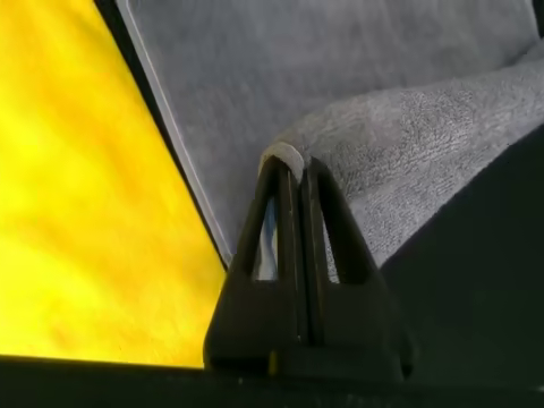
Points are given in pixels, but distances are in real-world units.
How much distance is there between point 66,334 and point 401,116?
0.657 ft

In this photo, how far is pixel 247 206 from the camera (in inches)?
8.61

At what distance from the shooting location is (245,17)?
0.217 metres

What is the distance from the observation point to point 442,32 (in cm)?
28.3

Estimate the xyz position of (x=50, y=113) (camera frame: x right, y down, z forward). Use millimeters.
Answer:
(-112, -46, 177)

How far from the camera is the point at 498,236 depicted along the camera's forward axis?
1.023ft

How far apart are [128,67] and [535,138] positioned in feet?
1.091

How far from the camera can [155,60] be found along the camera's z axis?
19.8 cm

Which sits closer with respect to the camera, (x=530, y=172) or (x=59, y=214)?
(x=59, y=214)

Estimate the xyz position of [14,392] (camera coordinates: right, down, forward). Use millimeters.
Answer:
(-36, 27, 49)

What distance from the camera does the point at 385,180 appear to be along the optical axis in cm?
17.0

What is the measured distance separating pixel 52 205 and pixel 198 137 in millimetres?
85

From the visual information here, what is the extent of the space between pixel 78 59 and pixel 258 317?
17.3 centimetres

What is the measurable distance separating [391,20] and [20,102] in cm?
24.0

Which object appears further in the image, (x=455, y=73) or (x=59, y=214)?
(x=455, y=73)

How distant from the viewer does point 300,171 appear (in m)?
0.123

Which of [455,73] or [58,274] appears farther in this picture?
[455,73]

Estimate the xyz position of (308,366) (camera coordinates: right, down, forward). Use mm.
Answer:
(6, 29, 66)

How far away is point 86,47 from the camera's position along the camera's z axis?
18.3 cm

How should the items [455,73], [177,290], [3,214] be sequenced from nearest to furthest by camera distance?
[3,214]
[177,290]
[455,73]

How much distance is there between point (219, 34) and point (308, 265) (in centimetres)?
17.1

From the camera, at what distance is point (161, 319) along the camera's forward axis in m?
0.200

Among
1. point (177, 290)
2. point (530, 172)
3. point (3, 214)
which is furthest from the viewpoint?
point (530, 172)
